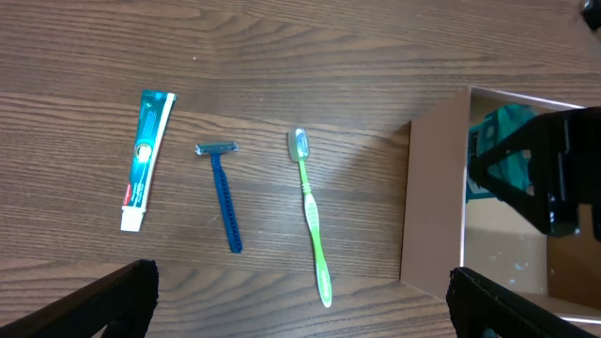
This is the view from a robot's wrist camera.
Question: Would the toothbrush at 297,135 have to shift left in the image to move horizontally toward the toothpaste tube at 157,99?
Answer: Yes

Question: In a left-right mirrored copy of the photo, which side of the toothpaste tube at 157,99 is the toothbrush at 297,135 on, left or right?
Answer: Left

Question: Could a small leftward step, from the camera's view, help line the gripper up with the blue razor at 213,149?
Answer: Yes

